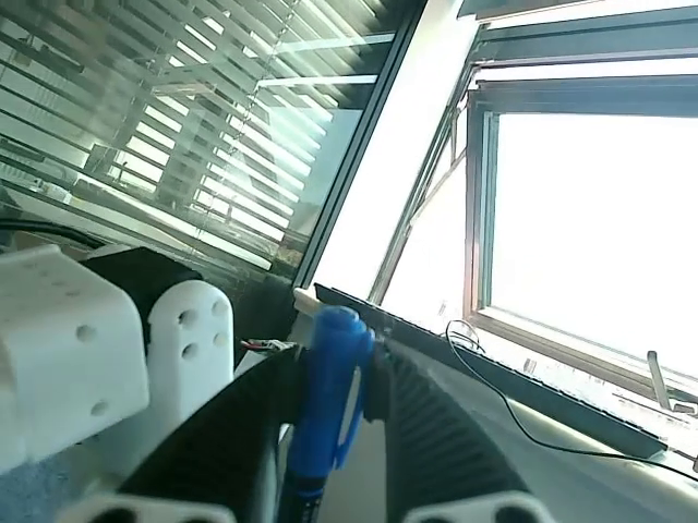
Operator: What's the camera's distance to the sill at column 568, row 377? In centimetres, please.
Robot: 89.0 centimetres
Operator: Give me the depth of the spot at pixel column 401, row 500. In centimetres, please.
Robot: 7.9 centimetres
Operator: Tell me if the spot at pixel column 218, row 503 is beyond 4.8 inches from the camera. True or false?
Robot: false
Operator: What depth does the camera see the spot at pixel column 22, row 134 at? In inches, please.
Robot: 21.2 inches
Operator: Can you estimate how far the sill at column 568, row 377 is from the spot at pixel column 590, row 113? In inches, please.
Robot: 18.3 inches
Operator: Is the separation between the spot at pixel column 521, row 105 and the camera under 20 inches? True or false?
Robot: false
